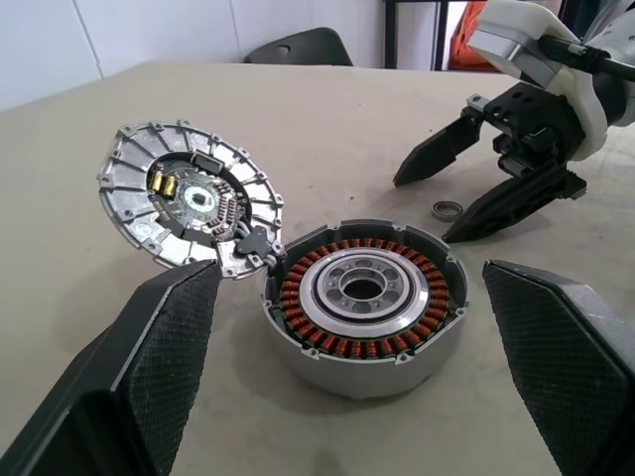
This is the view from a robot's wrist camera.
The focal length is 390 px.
Find the depth of point 337,409. (Unit: cm) No need to be exact. 16 centimetres
Find the distance between point 268,219 and the camera. (Unit: cm) No need to be exact. 20 centimetres
How long would a straight line from point 297,324 to the motor housing near 364,303 be, in cm? No need to be exact. 3 centimetres
